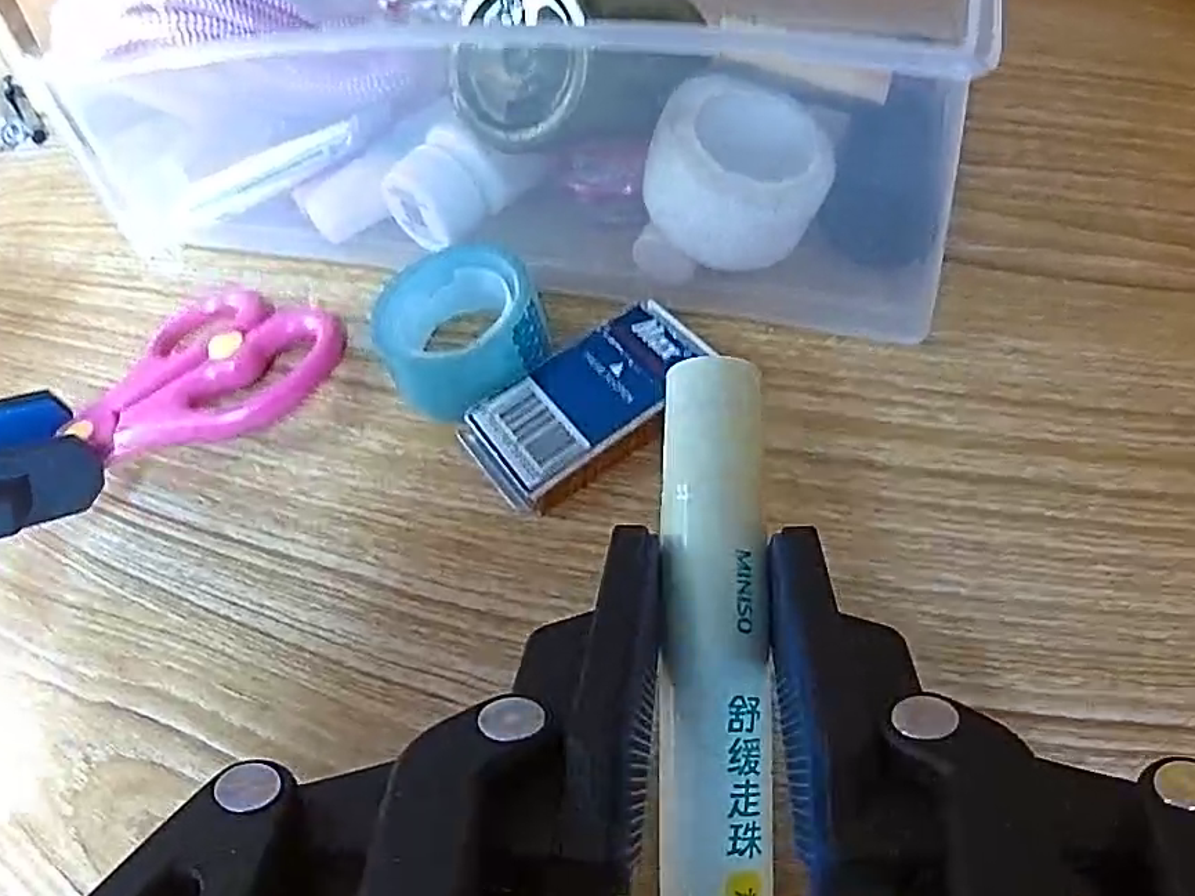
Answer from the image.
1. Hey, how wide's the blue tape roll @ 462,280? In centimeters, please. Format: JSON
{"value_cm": 3.7}
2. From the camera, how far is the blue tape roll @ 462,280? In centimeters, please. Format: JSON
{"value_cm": 19.3}
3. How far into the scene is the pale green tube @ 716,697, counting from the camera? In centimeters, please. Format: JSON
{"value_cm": 10.5}
